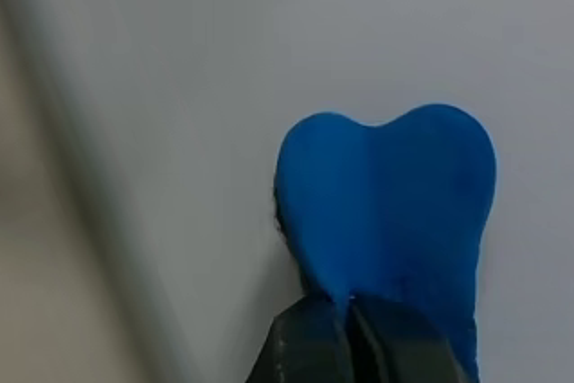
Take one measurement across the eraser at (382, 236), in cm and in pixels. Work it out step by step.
True size ~ 3.1 cm
Endpoints: (281, 227), (478, 246)
Size in pixels = sqrt((478 - 281)**2 + (246 - 227)**2) = 198 px
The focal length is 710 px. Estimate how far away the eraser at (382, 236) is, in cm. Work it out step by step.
Depth = focal length * true size / size in pixels = 710 * 3.1 / 198 = 11.1 cm
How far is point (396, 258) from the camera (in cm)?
10.8
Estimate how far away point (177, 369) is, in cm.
13.5
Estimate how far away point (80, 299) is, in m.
0.142
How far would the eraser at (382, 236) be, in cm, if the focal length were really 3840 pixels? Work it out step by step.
Depth = focal length * true size / size in pixels = 3840 * 3.1 / 198 = 60.1 cm
